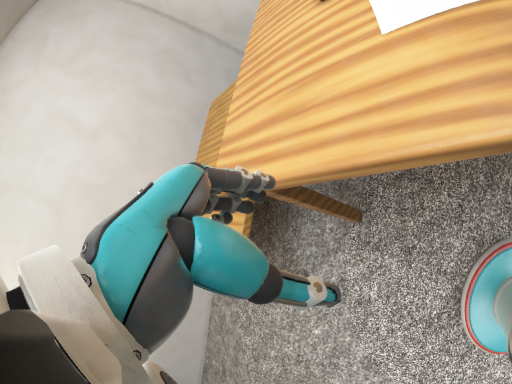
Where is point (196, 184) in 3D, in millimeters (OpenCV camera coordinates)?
(-20, -3, 75)

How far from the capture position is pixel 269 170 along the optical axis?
0.435m

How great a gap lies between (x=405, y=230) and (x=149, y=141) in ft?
6.287

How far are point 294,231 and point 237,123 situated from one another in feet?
2.974

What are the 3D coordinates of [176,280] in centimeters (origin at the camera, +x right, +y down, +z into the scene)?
(-1.9, 2.1, 4.9)

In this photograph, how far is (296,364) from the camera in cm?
101.7

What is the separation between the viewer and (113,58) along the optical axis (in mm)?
1536

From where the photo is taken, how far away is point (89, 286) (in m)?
0.033

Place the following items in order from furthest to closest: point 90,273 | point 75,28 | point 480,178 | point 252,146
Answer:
point 75,28, point 480,178, point 252,146, point 90,273

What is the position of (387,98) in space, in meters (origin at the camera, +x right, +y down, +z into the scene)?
(0.181, -0.129, 0.253)

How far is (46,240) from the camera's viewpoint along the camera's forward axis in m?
1.150

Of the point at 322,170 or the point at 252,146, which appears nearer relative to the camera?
the point at 322,170

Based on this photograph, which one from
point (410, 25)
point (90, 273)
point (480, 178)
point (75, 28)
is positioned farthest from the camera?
point (75, 28)

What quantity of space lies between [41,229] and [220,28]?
2.635 meters

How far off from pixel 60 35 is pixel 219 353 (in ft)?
10.977

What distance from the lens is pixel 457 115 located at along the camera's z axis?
169mm

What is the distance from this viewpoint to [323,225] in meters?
1.190

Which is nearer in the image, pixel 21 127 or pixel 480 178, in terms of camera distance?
pixel 480 178

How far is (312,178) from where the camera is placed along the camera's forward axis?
36.0cm

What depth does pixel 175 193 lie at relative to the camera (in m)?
0.066

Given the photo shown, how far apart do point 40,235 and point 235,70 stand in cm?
256.5

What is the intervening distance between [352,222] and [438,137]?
90.3 cm

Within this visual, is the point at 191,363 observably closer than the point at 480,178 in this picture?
No
